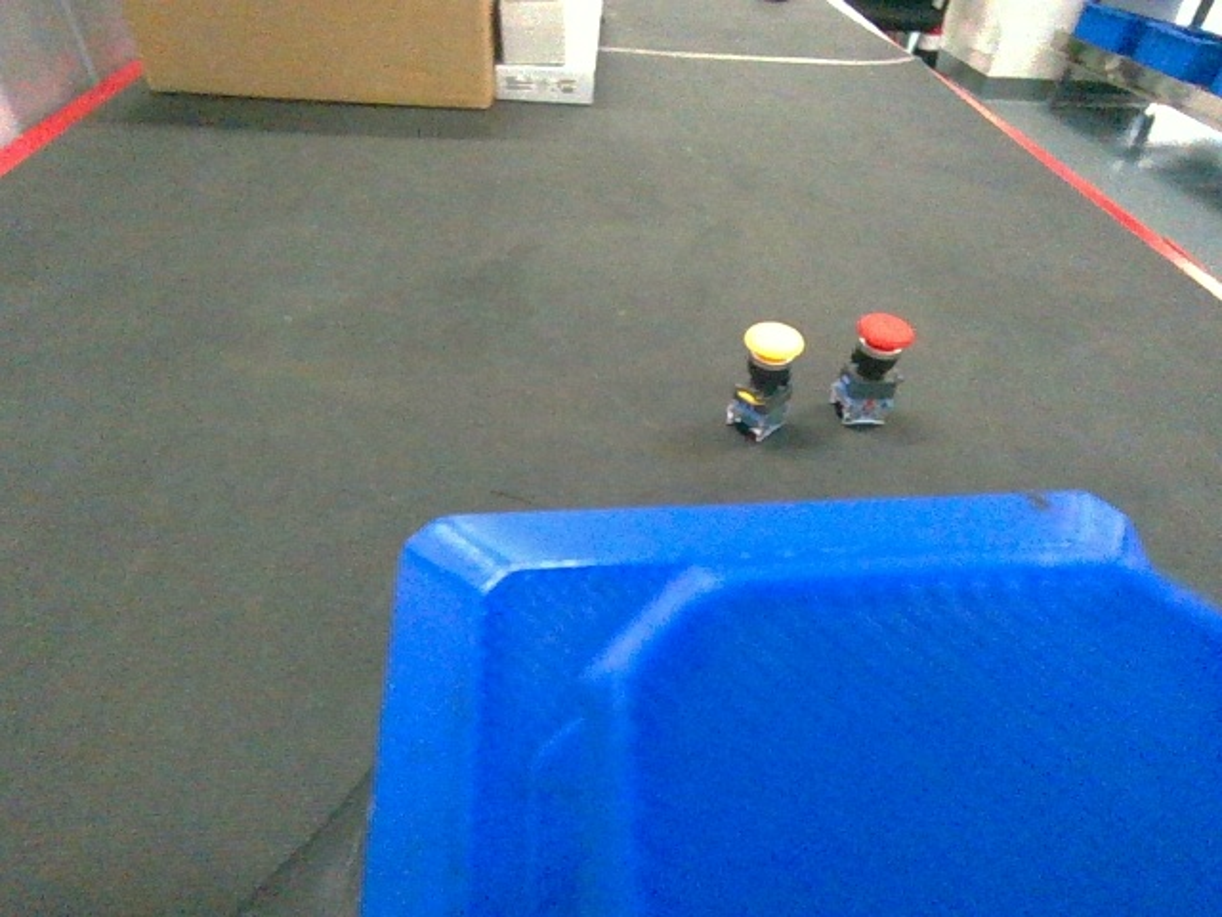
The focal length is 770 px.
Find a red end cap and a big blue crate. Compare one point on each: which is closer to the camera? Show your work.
Red end cap: pixel (884, 333), depth ≈ 53.6 cm
Big blue crate: pixel (898, 707), depth ≈ 6.0 cm
Depths: 6.0 < 53.6
Answer: big blue crate
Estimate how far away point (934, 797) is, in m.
0.058
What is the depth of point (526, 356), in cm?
63.1
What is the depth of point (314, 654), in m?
0.413
